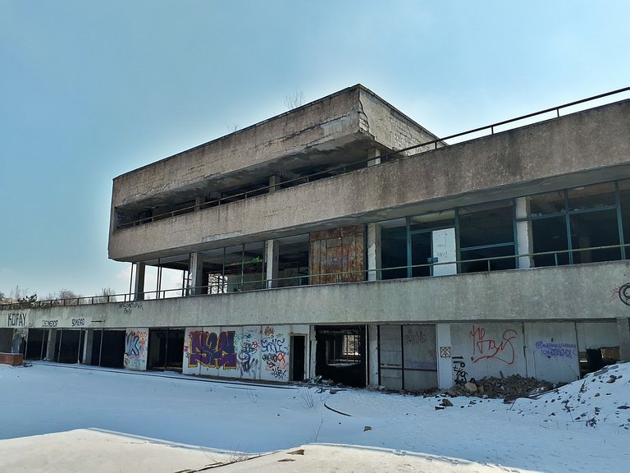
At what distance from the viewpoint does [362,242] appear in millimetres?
20812

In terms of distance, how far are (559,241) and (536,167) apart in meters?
8.73

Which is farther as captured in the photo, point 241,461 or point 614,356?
point 614,356

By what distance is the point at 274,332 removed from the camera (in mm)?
22719

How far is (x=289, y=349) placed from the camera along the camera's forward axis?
867 inches

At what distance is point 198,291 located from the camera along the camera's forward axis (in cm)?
2761

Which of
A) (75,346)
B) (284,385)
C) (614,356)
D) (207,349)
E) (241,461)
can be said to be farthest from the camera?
(75,346)

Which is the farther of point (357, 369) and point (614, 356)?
point (357, 369)

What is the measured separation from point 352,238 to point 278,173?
5.88 m

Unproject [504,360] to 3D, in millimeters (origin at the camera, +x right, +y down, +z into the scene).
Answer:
(6370, 4169, 16609)

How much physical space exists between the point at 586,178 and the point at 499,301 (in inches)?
181

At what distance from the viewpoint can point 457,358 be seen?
57.8 feet

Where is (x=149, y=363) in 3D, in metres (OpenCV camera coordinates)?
(-9.83, 7.54, 29.45)

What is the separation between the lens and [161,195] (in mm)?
29406

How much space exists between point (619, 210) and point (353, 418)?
990 centimetres

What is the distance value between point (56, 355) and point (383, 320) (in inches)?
1163

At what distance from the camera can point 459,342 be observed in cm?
1770

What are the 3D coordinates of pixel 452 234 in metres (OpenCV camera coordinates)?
(5.14, -0.08, 18.52)

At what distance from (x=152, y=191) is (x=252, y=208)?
913 centimetres

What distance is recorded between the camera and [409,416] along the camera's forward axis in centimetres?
1320

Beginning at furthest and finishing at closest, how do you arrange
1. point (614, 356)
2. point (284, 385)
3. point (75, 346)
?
point (75, 346) → point (284, 385) → point (614, 356)

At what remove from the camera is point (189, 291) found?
98.0ft

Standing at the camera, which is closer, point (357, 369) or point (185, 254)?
point (357, 369)
